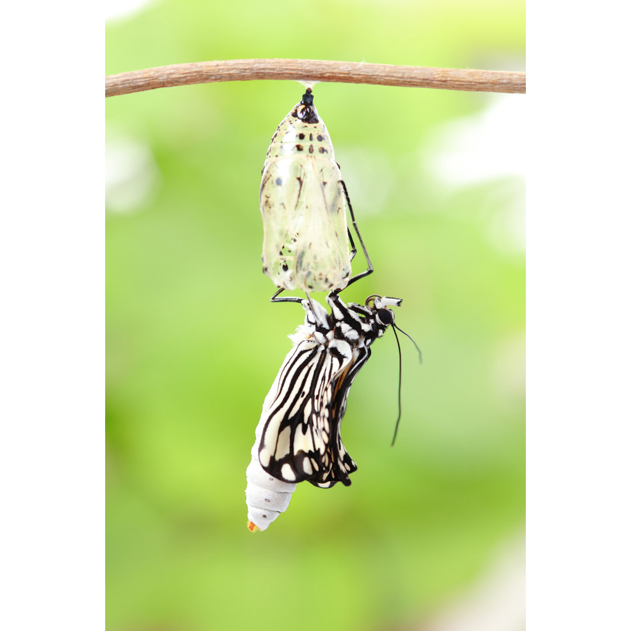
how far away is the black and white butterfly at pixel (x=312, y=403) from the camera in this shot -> 133 millimeters.
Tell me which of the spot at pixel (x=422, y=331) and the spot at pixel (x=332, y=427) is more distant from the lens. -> The spot at pixel (x=422, y=331).
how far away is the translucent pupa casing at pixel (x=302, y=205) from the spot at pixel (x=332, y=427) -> 36 millimeters.
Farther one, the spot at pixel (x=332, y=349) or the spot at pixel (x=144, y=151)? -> The spot at pixel (x=144, y=151).
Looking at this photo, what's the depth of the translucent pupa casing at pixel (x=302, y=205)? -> 123 millimeters.
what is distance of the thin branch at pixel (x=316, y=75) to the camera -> 121 millimeters.
